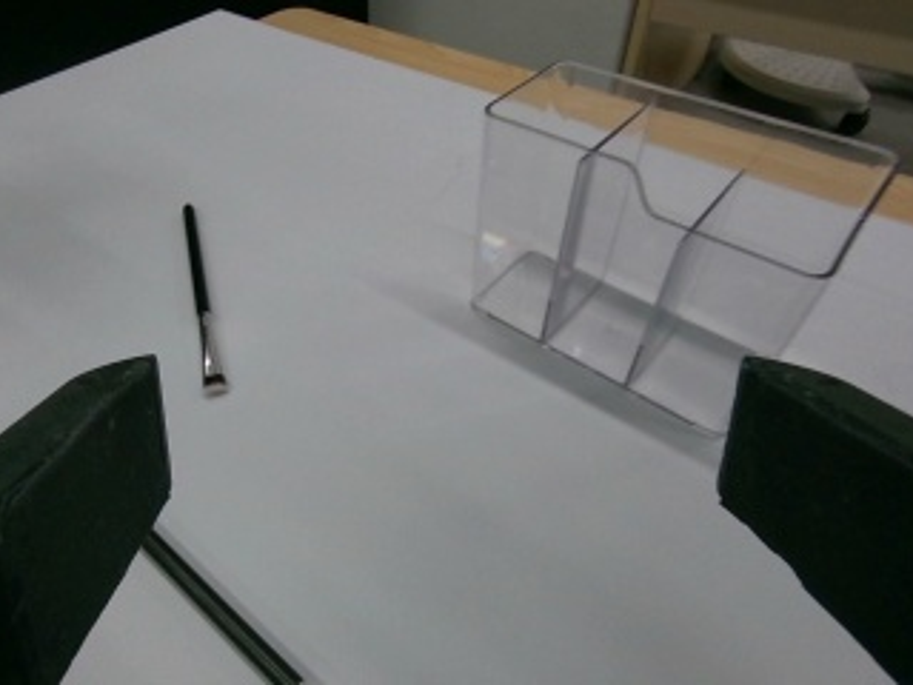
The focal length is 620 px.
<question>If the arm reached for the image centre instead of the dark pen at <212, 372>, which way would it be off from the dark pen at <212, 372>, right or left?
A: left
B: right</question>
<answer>B</answer>
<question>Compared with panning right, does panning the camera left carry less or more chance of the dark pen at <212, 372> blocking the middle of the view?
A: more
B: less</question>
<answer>A</answer>
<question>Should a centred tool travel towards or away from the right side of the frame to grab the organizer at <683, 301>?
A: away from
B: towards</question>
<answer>B</answer>
